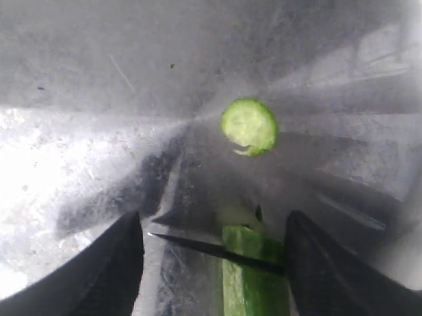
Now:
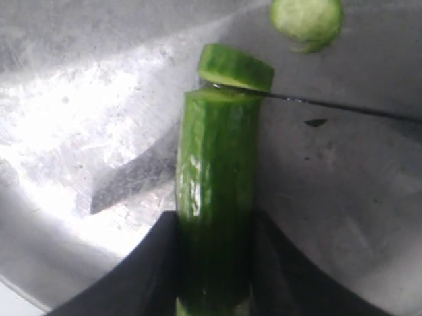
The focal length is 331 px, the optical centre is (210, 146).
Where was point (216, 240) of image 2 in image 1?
out of view
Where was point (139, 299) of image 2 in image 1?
on the gripper
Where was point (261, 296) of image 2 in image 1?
on the gripper
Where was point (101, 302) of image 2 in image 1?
on the gripper
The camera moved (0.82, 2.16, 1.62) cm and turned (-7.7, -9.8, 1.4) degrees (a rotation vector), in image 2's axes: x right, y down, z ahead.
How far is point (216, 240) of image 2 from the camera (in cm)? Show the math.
In image 1: out of view, so can't triangulate
Estimated depth ≈ 9.8 cm
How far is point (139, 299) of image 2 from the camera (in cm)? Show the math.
In image 1: it moves with the camera, so can't triangulate
Estimated depth ≈ 6.7 cm
